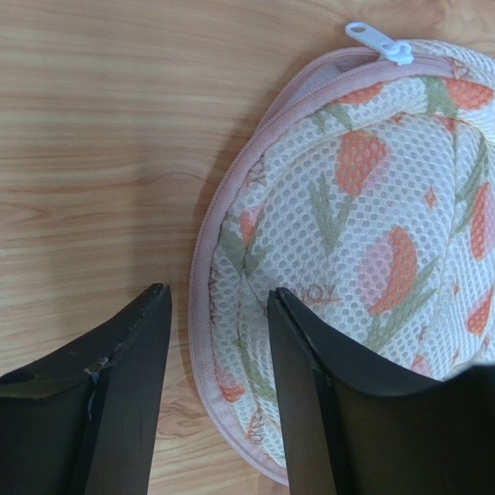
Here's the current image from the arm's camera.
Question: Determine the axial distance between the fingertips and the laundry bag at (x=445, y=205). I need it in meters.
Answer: 0.037 m.

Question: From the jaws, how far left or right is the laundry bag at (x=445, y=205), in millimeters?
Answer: 87 mm right.

